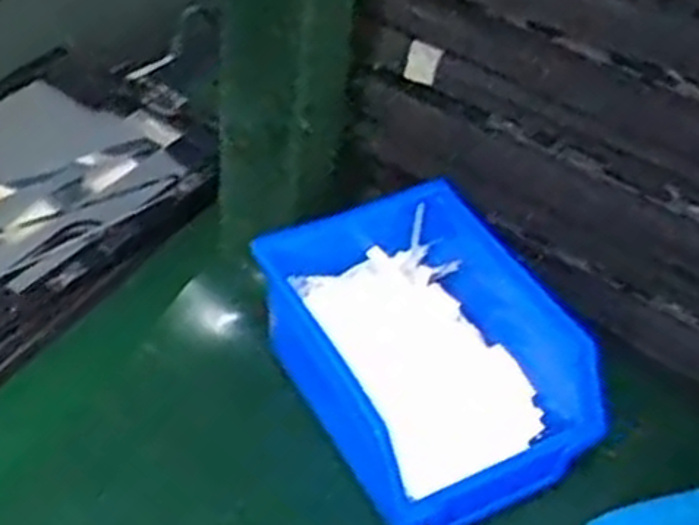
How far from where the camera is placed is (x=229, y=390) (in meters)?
0.471

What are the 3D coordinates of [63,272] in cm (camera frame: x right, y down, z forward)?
(-14.4, 0.5, 50.0)

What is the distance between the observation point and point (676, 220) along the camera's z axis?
44.9cm

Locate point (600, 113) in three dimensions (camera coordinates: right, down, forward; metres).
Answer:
(0.108, -0.064, 0.439)

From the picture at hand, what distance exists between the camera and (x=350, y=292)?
0.474 meters

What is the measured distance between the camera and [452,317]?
48.8 centimetres

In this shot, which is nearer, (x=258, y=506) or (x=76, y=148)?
(x=258, y=506)

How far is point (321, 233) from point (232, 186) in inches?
2.45

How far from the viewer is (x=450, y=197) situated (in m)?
0.486

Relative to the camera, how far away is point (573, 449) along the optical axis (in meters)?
0.435

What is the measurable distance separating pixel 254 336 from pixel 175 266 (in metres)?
0.058

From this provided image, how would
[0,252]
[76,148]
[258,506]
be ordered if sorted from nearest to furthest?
[258,506]
[0,252]
[76,148]

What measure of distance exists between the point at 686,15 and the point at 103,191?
32.1 cm

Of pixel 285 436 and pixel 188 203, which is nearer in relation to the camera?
pixel 285 436

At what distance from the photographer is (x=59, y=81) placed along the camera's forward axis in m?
0.607

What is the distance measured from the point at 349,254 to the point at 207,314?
0.270 feet

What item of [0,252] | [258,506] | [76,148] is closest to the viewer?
[258,506]

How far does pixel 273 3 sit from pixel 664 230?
0.225 m

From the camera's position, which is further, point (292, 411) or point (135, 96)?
point (135, 96)

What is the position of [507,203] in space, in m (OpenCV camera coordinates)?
(0.077, -0.029, 0.498)

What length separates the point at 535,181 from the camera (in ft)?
1.579

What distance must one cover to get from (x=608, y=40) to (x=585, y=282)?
13.1 centimetres

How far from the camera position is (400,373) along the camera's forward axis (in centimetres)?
47.6
